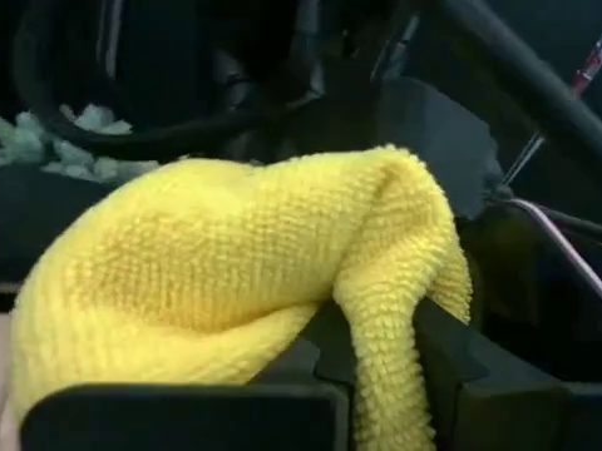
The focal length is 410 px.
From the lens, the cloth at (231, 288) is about 90 mm away.
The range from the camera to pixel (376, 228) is 87 mm.
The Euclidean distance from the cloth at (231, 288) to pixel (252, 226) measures 15 mm.
